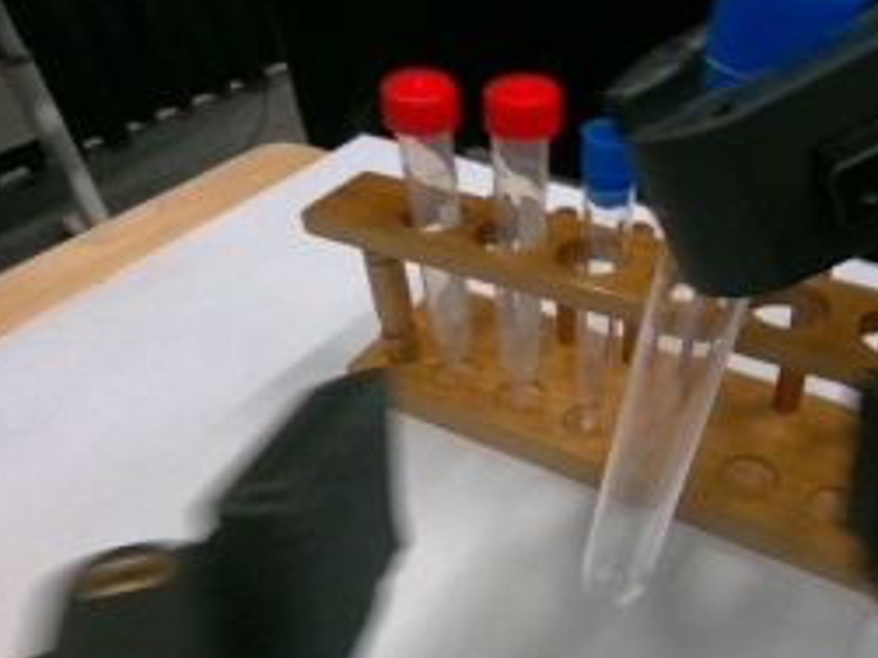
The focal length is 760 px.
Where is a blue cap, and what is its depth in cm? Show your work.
Position in the image: (778, 12)
Edge pixels: (708, 29), (834, 29)
Size in the image = 834 - 708 = 126 px
True size ≈ 1.4 cm
Depth = focal length · true size / size in the image = 760 · 1.4 / 126 = 8.4 cm
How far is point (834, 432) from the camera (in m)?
0.269
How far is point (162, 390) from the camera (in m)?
0.327
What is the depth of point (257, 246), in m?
0.413
